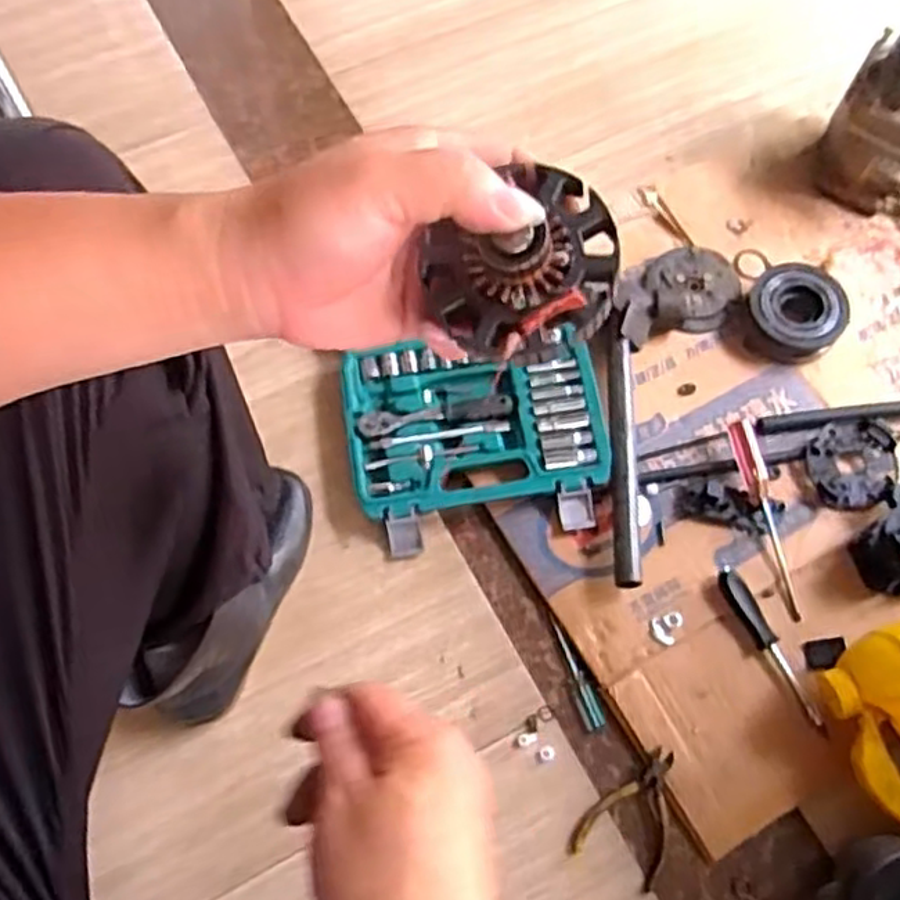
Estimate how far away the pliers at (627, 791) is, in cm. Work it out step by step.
Opposite edges: (568, 854), (673, 755)
True span parallel to the image plane ≈ 12.6 cm
Span in pixels = √((673 - 568)² + (854 - 755)²) = 144 px
Focal length ≈ 850 px
Depth = focal length · true span / span in pixels = 850 · 12.6 / 144 = 74.4 cm
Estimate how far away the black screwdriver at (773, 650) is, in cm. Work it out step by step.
Opposite edges: (722, 569), (818, 729)
True span parallel to the image plane ≈ 17.0 cm
Span in pixels = √((818 - 722)² + (729 - 569)²) = 187 px
Depth = focal length · true span / span in pixels = 850 · 17.0 / 187 = 77.3 cm
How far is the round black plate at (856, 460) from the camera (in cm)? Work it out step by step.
Opposite edges: (802, 466), (898, 466)
True span parallel to the image plane ≈ 9.6 cm
Span in pixels = 898 - 802 = 96 px
Depth = focal length · true span / span in pixels = 850 · 9.6 / 96 = 85.0 cm
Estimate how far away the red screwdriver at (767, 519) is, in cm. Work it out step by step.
Opposite edges: (738, 419), (795, 622)
True span parallel to the image plane ≈ 20.3 cm
Span in pixels = √((795 - 738)² + (622 - 419)²) = 211 px
Depth = focal length · true span / span in pixels = 850 · 20.3 / 211 = 81.8 cm
